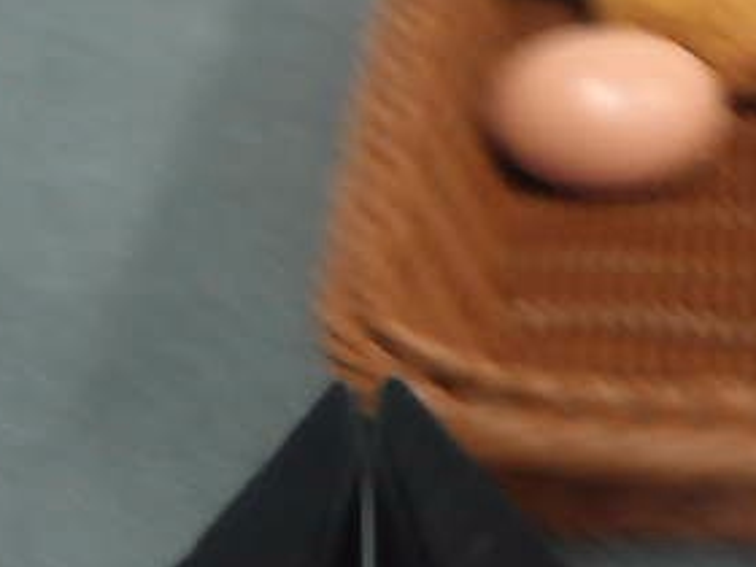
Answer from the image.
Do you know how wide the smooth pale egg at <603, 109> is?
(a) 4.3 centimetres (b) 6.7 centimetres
(a)
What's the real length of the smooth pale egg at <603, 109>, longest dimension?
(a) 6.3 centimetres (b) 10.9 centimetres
(a)
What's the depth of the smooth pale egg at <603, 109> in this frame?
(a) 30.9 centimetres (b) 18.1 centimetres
(a)
